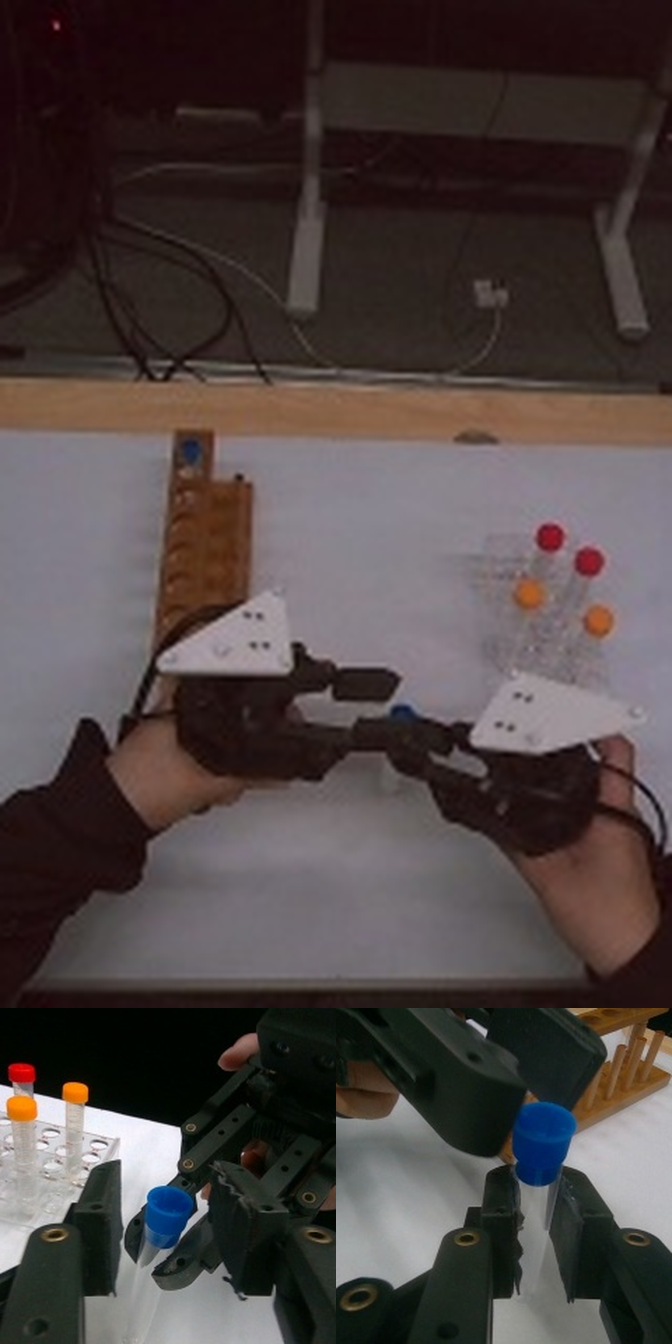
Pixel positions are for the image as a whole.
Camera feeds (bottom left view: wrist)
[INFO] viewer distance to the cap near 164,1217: 103 millimeters
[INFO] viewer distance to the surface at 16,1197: 263 millimeters
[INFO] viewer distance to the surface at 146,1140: 442 millimeters
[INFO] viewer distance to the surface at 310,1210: 126 millimeters
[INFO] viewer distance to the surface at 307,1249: 65 millimeters
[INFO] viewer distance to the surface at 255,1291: 79 millimeters
